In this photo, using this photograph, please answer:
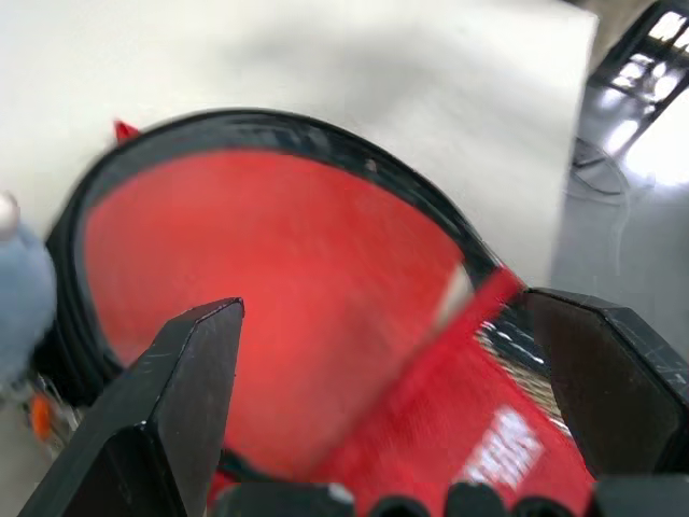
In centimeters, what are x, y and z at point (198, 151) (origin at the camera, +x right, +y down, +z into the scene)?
(-6.6, -4.9, 19.0)

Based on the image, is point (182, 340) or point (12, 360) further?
point (12, 360)

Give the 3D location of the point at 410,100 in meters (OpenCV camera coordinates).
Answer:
(0.043, -0.109, 0.288)

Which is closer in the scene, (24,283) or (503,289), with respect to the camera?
(24,283)

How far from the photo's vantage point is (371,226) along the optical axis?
0.197 m

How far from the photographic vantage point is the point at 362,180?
20.9 cm

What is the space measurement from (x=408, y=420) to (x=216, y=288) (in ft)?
0.276

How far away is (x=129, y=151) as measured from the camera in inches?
6.86

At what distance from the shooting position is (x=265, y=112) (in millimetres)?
212

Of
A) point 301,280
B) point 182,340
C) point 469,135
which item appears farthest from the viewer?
point 469,135

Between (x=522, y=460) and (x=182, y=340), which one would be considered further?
(x=522, y=460)

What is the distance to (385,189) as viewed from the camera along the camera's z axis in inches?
8.20

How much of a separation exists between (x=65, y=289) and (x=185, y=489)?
0.332ft

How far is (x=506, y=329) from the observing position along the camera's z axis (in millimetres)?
172

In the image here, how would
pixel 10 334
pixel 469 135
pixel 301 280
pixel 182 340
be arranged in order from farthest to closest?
1. pixel 469 135
2. pixel 301 280
3. pixel 10 334
4. pixel 182 340

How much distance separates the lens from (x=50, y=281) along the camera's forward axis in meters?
0.128

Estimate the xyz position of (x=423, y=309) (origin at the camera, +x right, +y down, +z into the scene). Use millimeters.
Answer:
(32, 20, 178)

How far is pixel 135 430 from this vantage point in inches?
2.24

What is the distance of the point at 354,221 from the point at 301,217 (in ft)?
0.080

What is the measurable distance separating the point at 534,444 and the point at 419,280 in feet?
0.249

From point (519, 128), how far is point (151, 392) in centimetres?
30.6

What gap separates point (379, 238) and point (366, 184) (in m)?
0.031

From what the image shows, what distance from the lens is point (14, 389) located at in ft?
0.397
